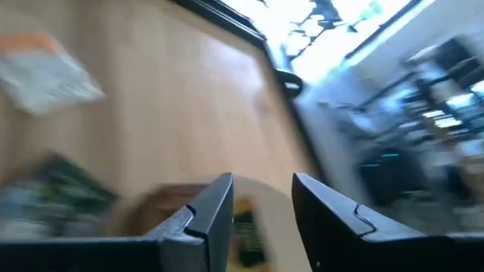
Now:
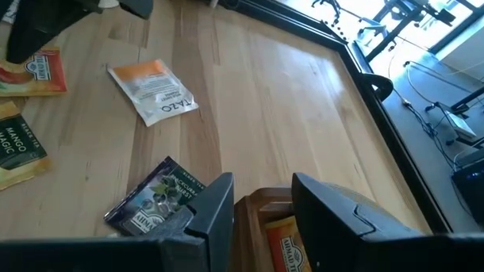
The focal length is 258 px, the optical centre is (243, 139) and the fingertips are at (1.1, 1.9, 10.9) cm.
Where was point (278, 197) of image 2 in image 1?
[183, 195]
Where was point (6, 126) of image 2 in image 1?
out of view
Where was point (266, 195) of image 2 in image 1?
[169, 194]
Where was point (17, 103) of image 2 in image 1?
out of view
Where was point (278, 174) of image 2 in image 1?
[191, 170]
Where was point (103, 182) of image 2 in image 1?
out of view
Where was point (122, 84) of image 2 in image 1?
out of view
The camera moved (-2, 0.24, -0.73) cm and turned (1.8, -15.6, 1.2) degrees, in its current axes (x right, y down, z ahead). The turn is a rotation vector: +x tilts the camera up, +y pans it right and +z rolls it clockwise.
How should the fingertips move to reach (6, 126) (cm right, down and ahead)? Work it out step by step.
Match in image 1: out of view, so can't triangulate
Depth ≈ 19.9 cm
Right of the camera ≈ -18.6 cm
Down from the camera ≈ -1.0 cm
Offset = (right, down, depth) - fingertips = (-18.6, -1.0, 19.9) - (1.1, 1.9, 10.9) = (-19.7, -2.9, 9.0) cm
If I closed now, would that point be between the fingertips? no
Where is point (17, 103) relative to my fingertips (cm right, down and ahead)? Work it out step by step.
Match in image 1: out of view, so can't triangulate
Depth ≈ 21.4 cm
Right of the camera ≈ -19.0 cm
Down from the camera ≈ -3.0 cm
Offset = (right, down, depth) - fingertips = (-19.0, -3.0, 21.4) - (1.1, 1.9, 10.9) = (-20.1, -4.9, 10.5) cm
If I closed now, would that point be between the fingertips? no
